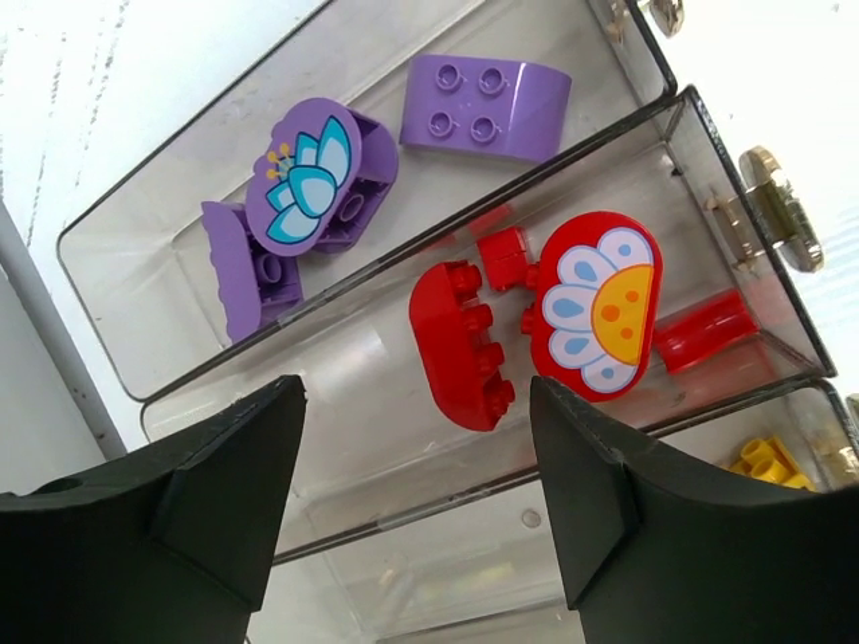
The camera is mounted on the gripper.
Scanning this photo from bottom to top, which of the purple brick at (258, 281) or the purple lego at (487, 106) do you reach last?
(a) the purple lego
(b) the purple brick
(a)
After the purple brick at (258, 281) and the purple lego at (487, 106) trade places, the purple lego at (487, 106) ends up on which side of where it started in the image, right or left?
(a) left
(b) right
(a)
After turning this image a quarter turn clockwise, is the purple lego at (487, 106) above or below the purple brick at (258, 281)?
(a) above
(b) below
(b)
Suppose the wrist-camera picture is spun 180 degrees. Of the purple lego at (487, 106) or the purple brick at (258, 281), which ends up closer to the image's bottom?
(a) the purple brick
(b) the purple lego
(b)
